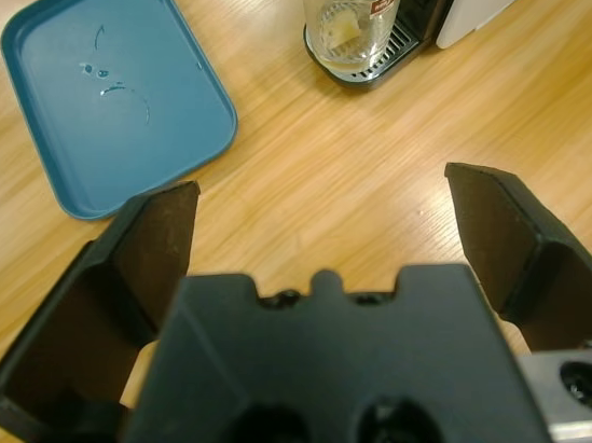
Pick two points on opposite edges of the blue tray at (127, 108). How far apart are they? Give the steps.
Actual size ≈ 17.2 cm
Edge pixels: (30, 130), (195, 40)
Size in pixels = sqrt((195 - 30)^2 + (130 - 40)^2) = 188 px
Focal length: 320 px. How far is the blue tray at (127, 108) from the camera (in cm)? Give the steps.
Distance from the camera = focal length * actual size / size in pixels = 320 * 17.2 / 188 = 29.3 cm
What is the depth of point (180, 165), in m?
0.284
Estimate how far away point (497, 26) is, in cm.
29.5
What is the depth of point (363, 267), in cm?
26.3
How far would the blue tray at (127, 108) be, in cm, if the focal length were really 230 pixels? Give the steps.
Distance from the camera = focal length * actual size / size in pixels = 230 * 17.2 / 188 = 21.0 cm
